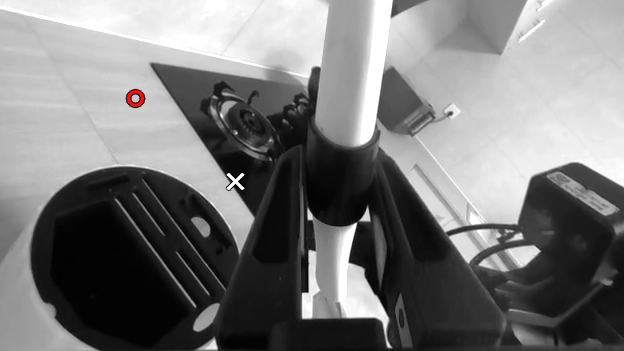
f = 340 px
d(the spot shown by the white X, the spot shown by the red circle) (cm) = 20.9
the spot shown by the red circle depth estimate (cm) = 54.0
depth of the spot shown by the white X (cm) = 59.4
